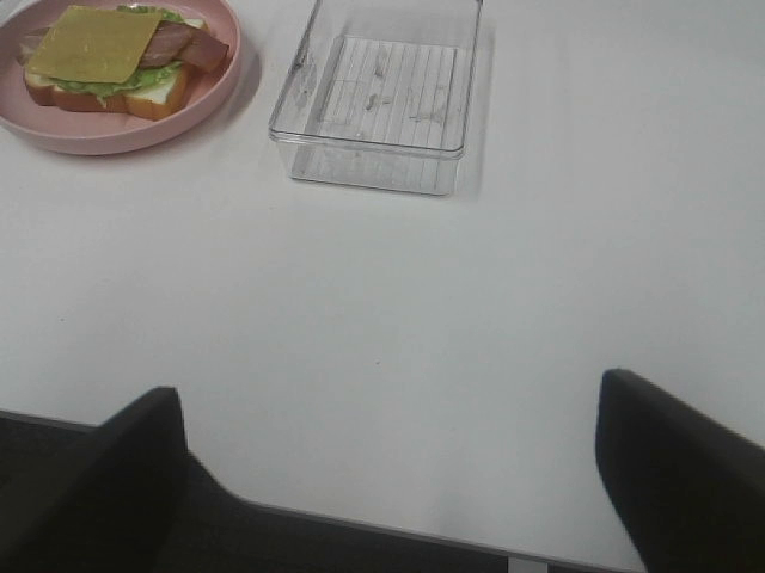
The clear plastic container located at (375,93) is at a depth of 48.1 centimeters.
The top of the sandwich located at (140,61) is 3.7 centimeters above the work surface.
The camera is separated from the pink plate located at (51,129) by 45.2 centimeters.
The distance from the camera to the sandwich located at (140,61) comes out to 45.5 centimeters.
